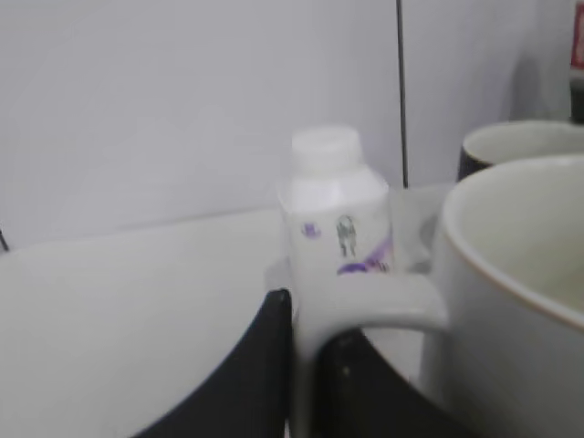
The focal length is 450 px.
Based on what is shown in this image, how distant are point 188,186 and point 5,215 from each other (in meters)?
0.169

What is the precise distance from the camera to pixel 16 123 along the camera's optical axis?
0.381 m

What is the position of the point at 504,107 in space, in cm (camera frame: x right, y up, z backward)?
(19.1, 8.7, -40.7)

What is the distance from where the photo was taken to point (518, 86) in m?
0.400

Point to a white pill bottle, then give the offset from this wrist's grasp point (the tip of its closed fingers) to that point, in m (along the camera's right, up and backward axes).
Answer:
(338, 210), offset (0.020, 0.028, -0.098)

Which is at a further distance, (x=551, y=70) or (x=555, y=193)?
(x=551, y=70)

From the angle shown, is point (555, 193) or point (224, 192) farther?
point (224, 192)

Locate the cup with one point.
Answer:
(511, 275)

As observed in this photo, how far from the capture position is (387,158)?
1.379ft

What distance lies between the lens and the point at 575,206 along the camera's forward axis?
4.65 inches

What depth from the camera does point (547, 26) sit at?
379 millimetres

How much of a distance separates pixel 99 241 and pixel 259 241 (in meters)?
0.158

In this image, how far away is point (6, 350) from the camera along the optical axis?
299 millimetres

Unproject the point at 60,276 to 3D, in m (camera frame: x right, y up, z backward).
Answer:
(-0.191, -0.061, -0.374)

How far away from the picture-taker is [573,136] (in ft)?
0.919

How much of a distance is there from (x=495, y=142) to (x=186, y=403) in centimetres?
28.4

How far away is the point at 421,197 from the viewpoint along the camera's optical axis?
411 mm

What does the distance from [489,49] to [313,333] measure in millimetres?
371

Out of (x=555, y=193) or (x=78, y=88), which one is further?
(x=78, y=88)
